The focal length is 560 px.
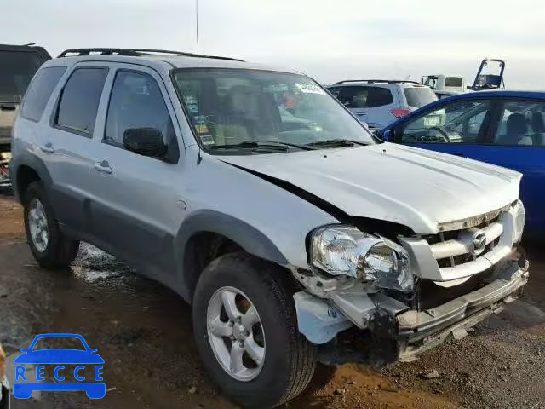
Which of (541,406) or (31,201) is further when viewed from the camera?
(31,201)

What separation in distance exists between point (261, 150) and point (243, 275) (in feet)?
3.02

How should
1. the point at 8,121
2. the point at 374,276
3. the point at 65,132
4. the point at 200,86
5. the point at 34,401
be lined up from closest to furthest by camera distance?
the point at 374,276 < the point at 34,401 < the point at 200,86 < the point at 65,132 < the point at 8,121

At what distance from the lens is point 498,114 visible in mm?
5648

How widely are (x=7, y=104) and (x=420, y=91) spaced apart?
817 centimetres

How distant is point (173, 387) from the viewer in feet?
10.8

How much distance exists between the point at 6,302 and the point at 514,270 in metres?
3.82

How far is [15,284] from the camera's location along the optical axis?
4.97 metres

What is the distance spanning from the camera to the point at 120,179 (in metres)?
3.82

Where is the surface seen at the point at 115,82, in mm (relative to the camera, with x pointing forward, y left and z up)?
(4148, 1164, 905)

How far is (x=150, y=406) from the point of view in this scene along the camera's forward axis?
10.2 feet

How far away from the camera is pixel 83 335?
397 centimetres

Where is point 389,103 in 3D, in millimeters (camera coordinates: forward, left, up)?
(11828, -2473, 2132)

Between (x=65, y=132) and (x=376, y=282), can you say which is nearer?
(x=376, y=282)

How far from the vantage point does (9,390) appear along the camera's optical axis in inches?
80.7

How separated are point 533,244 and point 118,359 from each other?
181 inches

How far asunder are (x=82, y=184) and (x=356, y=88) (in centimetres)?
911

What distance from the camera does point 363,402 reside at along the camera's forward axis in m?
3.17

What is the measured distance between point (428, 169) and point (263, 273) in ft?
4.33

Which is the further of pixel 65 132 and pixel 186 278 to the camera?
pixel 65 132

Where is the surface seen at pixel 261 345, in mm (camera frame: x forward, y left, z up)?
(2984, 57, -751)

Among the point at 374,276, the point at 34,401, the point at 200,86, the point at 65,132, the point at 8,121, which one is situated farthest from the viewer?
the point at 8,121

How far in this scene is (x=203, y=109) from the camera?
3625 mm
